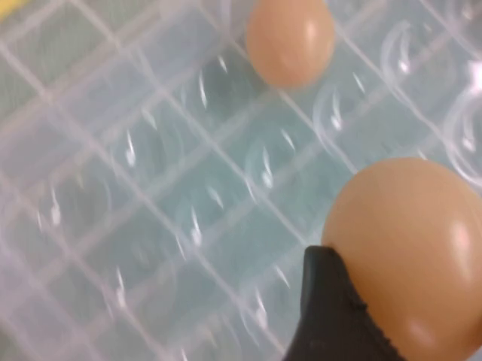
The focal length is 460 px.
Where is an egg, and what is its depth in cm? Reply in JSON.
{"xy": [290, 33], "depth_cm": 22.6}
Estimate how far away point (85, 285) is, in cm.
25.7
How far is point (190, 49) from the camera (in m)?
0.264
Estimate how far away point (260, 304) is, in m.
0.258
